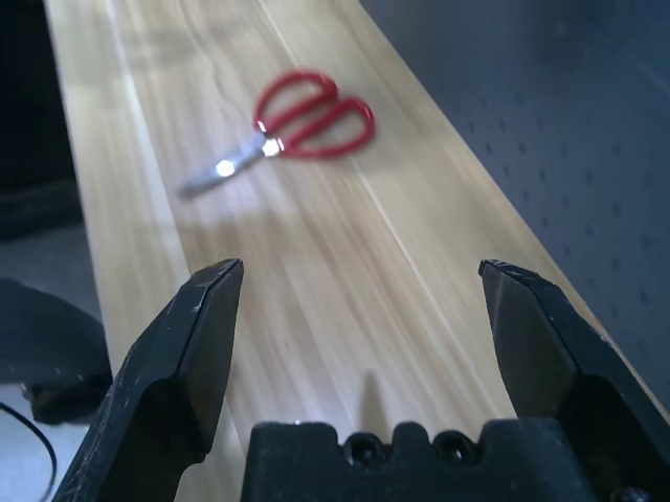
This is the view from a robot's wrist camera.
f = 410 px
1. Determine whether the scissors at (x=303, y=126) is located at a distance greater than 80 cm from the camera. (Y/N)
N.
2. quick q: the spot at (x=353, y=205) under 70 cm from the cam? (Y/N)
Y.
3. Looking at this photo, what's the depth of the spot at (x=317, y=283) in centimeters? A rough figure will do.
Around 26 cm.
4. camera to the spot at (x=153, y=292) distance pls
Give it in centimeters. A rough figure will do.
The depth is 25 cm.
